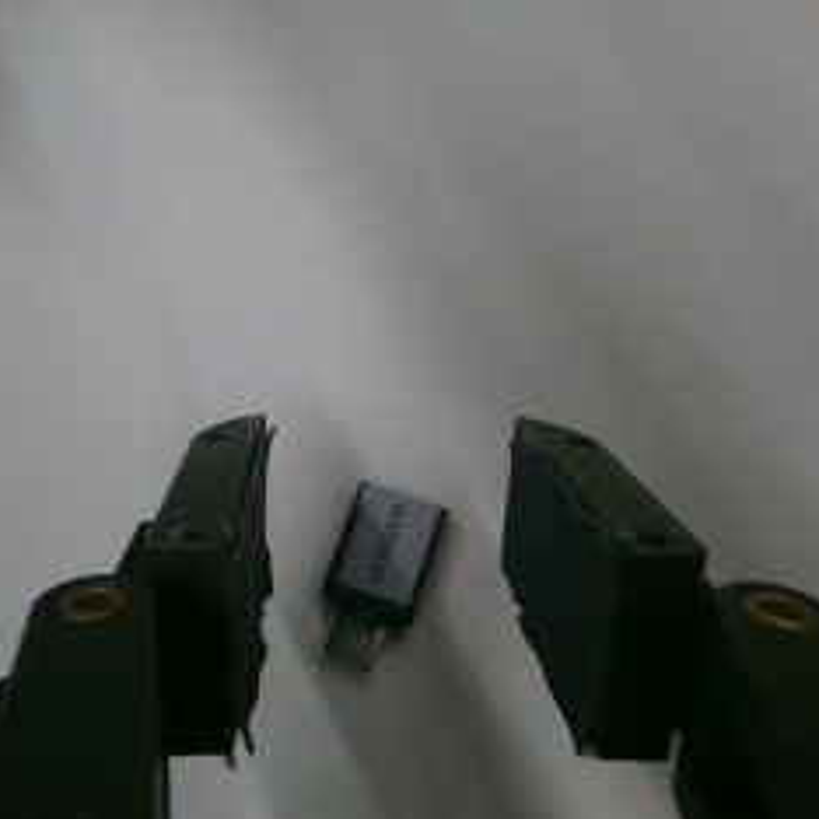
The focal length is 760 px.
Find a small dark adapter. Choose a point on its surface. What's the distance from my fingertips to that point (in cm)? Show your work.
Where the fingertips would meet: at (373, 464), depth ~ 11.2 cm
Small dark adapter: at (383, 551), depth ~ 11.4 cm
Forward = object depth - fingertip depth = 11.4 - 11.2 = 0.2 cm
Right of the fingertips ~ 0.2 cm
Down from the fingertips ~ 1.3 cm
Total distance = sqrt(forward**2 + right**2 + down**2) = sqrt(0.2**2 + 0.2**2 + 1.3**2) = 1.3 cm
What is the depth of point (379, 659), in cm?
11.5
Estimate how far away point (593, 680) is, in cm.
6.9
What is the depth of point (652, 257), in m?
0.136
